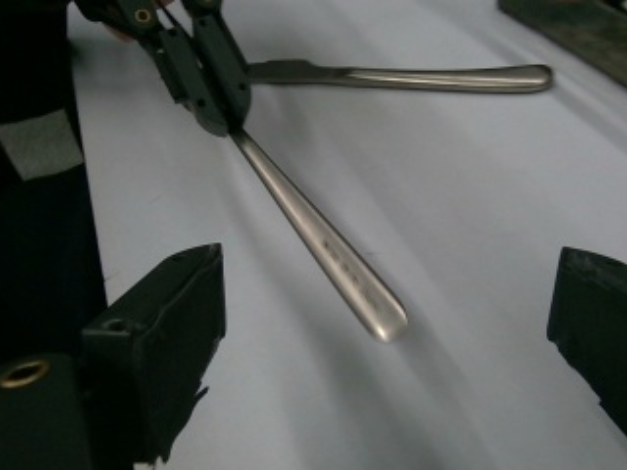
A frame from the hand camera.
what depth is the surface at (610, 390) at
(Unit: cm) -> The surface at (610, 390) appears at a camera distance of 7.6cm.
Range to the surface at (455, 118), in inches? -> The surface at (455, 118) has a depth from the camera of 8.3in.
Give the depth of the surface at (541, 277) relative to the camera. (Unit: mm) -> The distance between the lens and the surface at (541, 277) is 154mm.
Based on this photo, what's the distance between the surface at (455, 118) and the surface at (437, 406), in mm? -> Measured point to point, the surface at (455, 118) and the surface at (437, 406) are 140mm apart.
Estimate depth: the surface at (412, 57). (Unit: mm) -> Relative to the camera, the surface at (412, 57) sits at a depth of 243mm.
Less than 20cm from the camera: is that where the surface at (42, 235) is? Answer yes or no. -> no
